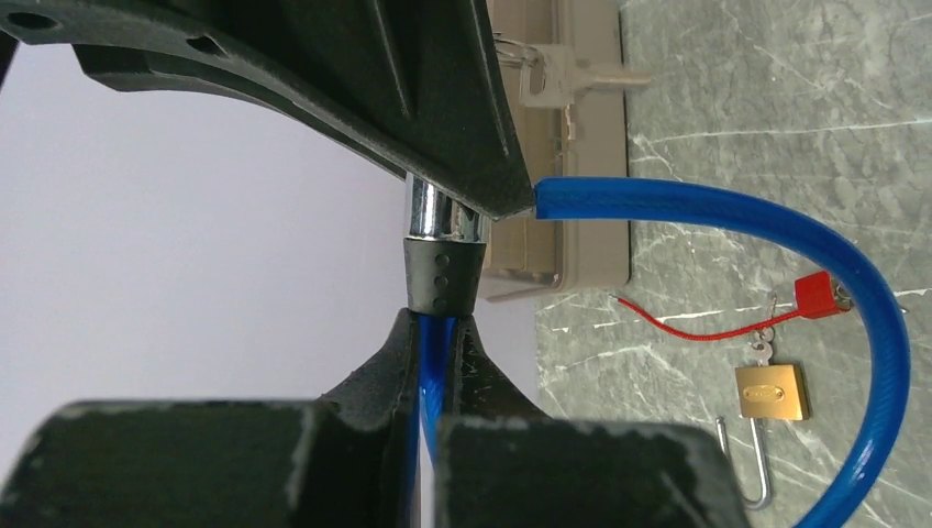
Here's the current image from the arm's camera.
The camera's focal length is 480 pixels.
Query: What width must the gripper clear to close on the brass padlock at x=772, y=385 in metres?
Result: 0.053
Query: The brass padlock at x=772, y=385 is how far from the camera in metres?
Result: 0.409
